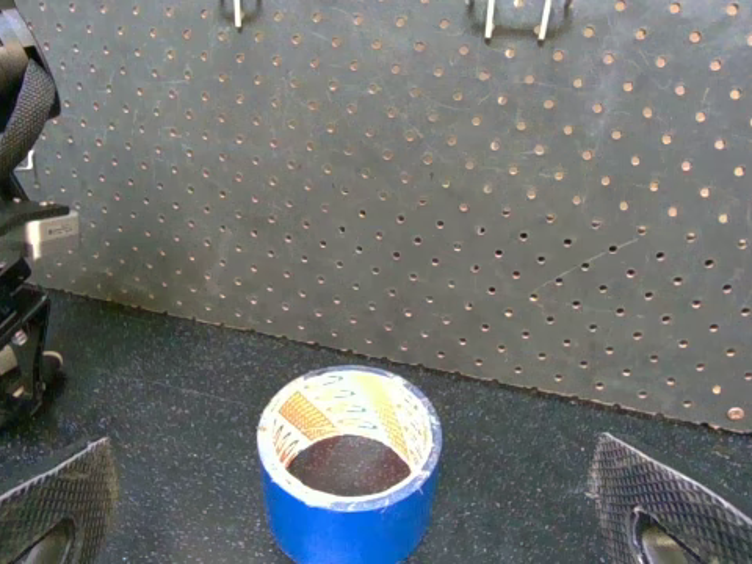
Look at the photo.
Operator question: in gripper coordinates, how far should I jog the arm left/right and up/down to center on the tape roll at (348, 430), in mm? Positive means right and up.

(-6, -135)

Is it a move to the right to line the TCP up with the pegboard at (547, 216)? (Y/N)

Y

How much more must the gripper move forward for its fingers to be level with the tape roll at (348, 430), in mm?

144

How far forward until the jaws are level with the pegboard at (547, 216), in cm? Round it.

22

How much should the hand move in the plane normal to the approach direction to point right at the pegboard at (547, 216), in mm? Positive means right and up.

(113, -36)

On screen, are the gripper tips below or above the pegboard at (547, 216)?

below

